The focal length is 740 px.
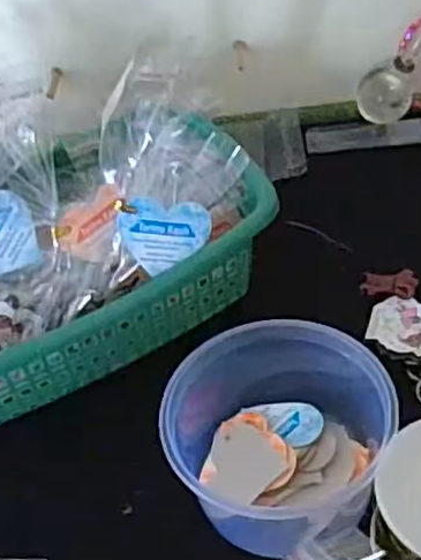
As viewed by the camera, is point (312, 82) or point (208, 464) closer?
point (208, 464)

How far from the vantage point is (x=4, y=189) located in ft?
1.136

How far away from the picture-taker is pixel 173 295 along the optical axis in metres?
0.383

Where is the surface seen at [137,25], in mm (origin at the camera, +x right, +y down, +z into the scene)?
(-49, -172, 512)

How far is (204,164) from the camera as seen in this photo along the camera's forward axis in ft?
1.283

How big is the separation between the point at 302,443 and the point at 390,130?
0.279 meters

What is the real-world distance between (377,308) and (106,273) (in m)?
0.151

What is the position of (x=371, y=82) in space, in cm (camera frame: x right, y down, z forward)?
(11.5, -14.0, 52.7)

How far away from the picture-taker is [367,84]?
529 millimetres

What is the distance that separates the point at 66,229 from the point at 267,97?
0.241m

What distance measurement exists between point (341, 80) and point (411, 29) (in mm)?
57

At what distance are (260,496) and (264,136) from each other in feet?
0.945

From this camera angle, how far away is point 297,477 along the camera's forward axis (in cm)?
32.8

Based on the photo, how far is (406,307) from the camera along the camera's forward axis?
40.2 centimetres

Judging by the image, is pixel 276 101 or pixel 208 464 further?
pixel 276 101

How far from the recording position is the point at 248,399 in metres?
0.368

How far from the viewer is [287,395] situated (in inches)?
14.16

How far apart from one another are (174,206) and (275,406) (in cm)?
10.7

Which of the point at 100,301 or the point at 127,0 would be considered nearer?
the point at 100,301

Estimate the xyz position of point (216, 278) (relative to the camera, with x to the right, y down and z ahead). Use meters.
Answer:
(0.003, -0.001, 0.397)

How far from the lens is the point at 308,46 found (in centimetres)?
52.6
